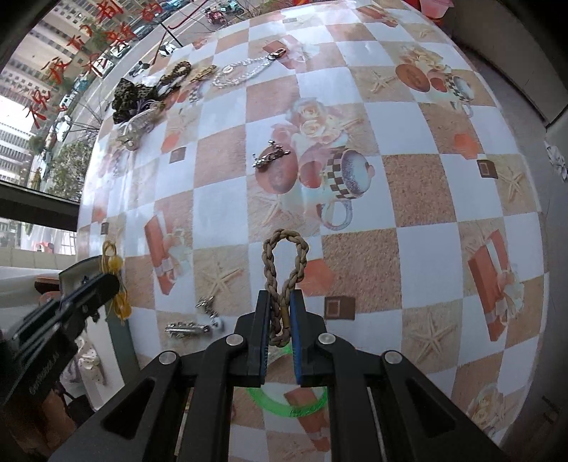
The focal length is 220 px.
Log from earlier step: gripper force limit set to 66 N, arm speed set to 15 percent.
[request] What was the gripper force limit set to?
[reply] The gripper force limit was set to 66 N.
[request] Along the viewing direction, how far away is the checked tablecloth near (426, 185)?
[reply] 6.1 inches
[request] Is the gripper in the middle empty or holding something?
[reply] Holding a braided loop
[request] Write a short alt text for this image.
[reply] A robot gripper lifts a braided loop over a patterned table scattered with jewellery.
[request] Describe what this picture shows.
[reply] A black gripper holds a braided, bronze-coloured band above a table with a checked, printed cover, where several pieces of jewellery and a green ring lie, beside a window overlooking a street.
